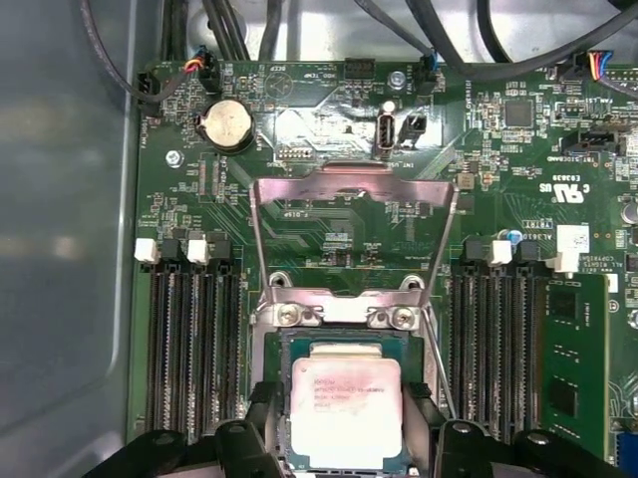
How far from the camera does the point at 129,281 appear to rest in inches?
6.48

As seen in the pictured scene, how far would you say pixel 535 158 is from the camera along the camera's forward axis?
165 millimetres

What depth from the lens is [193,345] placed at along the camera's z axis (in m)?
0.163

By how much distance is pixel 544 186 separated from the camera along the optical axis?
0.539ft

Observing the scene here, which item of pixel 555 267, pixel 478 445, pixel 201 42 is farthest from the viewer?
pixel 201 42

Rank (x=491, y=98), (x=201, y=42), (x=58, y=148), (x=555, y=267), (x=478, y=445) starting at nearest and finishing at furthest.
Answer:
(x=478, y=445), (x=58, y=148), (x=555, y=267), (x=491, y=98), (x=201, y=42)

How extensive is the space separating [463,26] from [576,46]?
0.049 m

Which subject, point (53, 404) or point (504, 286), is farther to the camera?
point (504, 286)

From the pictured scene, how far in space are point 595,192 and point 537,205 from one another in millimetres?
25

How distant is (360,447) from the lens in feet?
0.509

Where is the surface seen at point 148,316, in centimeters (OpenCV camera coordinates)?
(-7.0, 3.0, 16.5)

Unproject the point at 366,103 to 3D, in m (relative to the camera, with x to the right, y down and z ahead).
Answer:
(0.021, -0.060, 0.169)

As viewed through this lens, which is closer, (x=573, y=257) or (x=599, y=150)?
(x=573, y=257)

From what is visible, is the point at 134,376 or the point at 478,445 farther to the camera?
the point at 134,376

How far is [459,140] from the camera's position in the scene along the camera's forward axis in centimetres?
16.7

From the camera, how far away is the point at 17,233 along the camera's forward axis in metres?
0.109

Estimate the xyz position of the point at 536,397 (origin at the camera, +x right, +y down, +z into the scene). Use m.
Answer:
(0.087, 0.061, 0.155)

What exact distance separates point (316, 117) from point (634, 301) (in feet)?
0.500

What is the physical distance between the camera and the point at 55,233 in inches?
4.88

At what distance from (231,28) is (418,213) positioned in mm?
121

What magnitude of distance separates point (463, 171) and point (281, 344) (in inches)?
4.09

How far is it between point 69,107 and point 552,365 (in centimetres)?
19.4

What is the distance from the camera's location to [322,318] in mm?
160
